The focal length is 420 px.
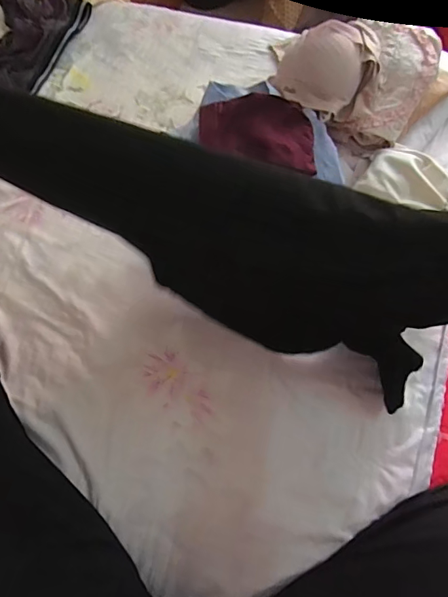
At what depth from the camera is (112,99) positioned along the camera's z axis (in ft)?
2.581

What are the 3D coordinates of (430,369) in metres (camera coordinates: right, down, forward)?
(0.294, 0.101, 0.603)

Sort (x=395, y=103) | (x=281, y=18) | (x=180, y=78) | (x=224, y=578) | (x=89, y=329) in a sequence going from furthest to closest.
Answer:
(x=281, y=18), (x=180, y=78), (x=395, y=103), (x=89, y=329), (x=224, y=578)

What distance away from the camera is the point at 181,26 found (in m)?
0.874

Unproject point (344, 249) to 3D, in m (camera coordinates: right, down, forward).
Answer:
(0.152, -0.062, 0.535)

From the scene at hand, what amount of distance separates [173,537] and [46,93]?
77.1cm

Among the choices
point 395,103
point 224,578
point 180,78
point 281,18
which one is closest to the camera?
point 224,578

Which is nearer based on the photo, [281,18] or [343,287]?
[343,287]

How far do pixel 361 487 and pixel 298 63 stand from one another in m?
0.624

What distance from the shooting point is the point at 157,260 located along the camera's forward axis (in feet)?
1.931

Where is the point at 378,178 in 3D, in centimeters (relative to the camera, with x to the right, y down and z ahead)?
(24.4, -18.9, 66.8)

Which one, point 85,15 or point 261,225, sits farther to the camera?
point 85,15

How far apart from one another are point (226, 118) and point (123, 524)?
57.5cm

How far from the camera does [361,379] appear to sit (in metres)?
0.593

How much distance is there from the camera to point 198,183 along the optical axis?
0.556 metres

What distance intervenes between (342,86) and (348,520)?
0.632 meters

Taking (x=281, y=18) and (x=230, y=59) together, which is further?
(x=281, y=18)

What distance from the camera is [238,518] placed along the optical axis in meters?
0.531

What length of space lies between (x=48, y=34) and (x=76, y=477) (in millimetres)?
769

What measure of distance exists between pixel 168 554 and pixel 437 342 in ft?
1.519

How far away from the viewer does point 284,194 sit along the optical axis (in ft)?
1.790

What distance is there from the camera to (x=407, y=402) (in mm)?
593

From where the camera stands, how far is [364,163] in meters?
0.734
